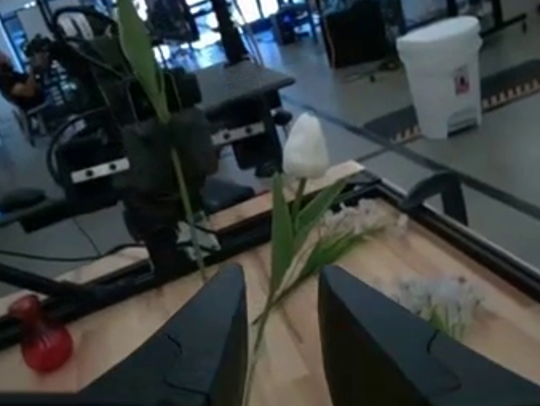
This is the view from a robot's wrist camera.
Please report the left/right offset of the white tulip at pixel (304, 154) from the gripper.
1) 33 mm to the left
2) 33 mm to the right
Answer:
2
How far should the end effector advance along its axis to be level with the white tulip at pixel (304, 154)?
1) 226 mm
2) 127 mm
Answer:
1
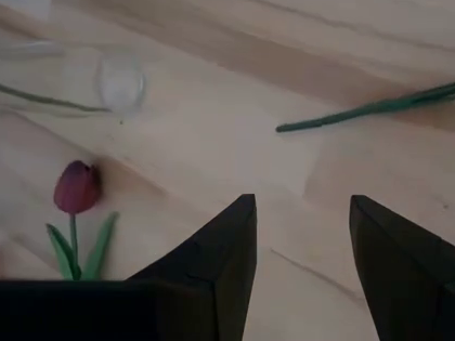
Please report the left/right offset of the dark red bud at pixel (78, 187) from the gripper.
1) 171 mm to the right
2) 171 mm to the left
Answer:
2
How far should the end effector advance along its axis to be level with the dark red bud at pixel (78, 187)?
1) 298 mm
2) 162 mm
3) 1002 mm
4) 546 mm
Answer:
2
